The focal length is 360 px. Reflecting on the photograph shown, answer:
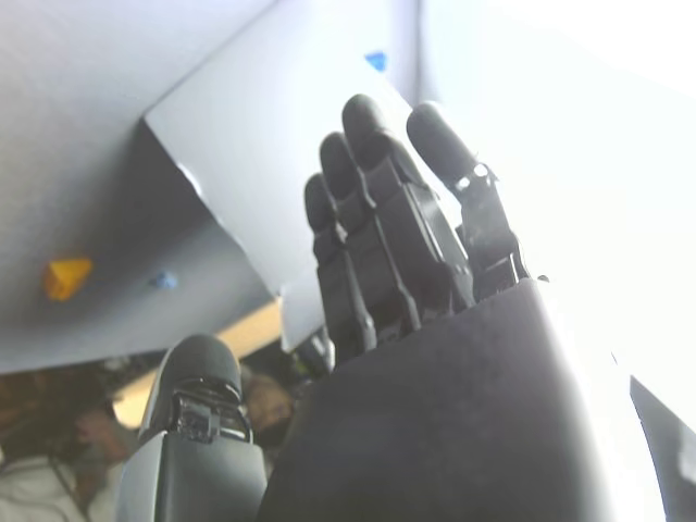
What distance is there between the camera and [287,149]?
9.14 inches

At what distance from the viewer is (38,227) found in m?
0.272

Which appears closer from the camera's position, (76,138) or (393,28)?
(76,138)

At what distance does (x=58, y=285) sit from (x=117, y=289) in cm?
10.0

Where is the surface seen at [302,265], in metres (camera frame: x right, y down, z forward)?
(-0.043, -0.007, 0.222)

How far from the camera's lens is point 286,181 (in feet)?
0.753

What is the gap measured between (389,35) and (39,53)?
0.289 meters

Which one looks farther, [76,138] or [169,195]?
[169,195]

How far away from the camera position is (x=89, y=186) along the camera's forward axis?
0.273 m

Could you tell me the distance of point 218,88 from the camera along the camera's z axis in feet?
0.802

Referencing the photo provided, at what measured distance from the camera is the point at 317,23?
241mm

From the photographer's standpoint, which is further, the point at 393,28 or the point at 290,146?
the point at 393,28

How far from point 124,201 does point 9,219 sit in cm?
7.8

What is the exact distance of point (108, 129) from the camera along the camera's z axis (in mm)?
245

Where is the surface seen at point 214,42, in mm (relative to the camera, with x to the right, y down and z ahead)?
(-107, -160, 242)

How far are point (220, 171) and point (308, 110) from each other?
0.071 m

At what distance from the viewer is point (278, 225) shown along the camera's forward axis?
0.227m

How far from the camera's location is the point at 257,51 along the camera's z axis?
24.4 cm

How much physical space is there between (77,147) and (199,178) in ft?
0.291

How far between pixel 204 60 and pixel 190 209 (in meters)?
0.170

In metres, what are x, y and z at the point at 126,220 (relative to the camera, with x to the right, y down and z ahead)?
(-0.227, -0.053, 0.329)
